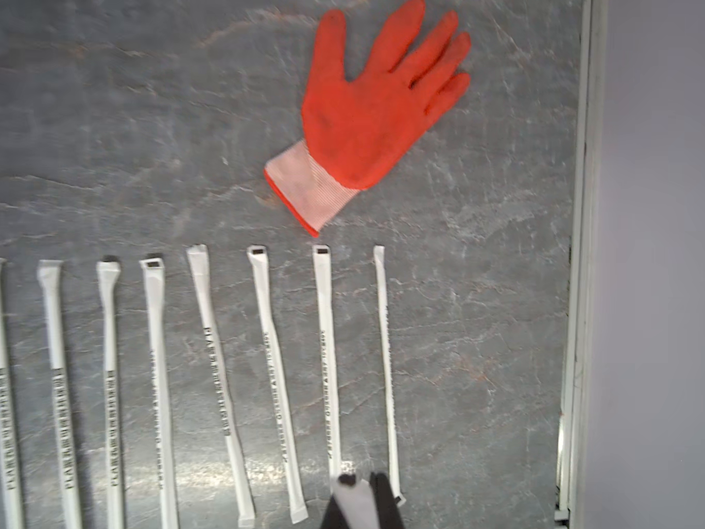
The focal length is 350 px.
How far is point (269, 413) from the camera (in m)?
0.308
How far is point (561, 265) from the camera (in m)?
0.359
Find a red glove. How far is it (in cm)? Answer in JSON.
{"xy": [366, 117], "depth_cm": 30.3}
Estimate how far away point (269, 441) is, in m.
0.309
